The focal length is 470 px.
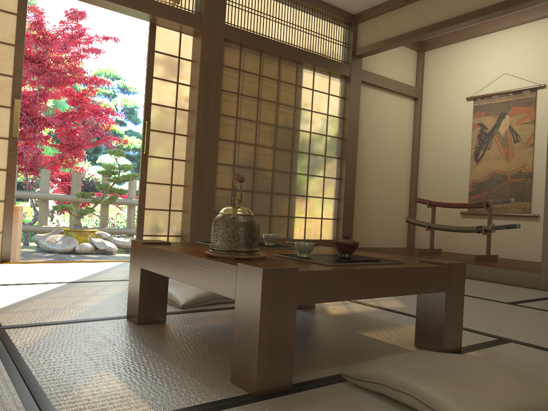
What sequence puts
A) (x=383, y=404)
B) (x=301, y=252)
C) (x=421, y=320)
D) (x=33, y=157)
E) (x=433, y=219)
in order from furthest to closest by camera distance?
(x=33, y=157) → (x=433, y=219) → (x=421, y=320) → (x=301, y=252) → (x=383, y=404)

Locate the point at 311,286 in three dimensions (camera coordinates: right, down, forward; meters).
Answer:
(0.11, 0.24, 1.40)

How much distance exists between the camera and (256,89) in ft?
16.7

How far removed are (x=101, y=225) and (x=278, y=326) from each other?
598 cm

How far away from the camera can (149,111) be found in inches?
176

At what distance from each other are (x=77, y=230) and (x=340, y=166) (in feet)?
10.9

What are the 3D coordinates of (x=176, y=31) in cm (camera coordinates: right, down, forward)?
(-95, -169, 463)

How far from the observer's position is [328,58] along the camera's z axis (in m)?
5.58

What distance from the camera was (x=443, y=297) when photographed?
1.82 meters

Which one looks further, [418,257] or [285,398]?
[418,257]

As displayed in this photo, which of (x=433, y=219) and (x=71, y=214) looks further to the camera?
(x=71, y=214)

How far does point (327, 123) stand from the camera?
570 centimetres

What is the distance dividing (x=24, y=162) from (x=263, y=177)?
3.64 meters

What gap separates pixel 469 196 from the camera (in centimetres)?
599

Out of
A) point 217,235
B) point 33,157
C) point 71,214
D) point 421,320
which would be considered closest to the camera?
point 217,235

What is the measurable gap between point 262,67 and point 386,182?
2.36 m

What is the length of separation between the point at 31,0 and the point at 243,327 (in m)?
10.4

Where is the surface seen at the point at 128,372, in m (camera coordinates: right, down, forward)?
(-0.44, 0.50, 1.42)

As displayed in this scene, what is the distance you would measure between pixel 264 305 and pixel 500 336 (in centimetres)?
141

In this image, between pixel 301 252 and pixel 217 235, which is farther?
pixel 301 252

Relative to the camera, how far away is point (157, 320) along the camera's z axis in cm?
204

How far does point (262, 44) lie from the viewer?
501 cm

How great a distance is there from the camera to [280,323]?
1.34 metres
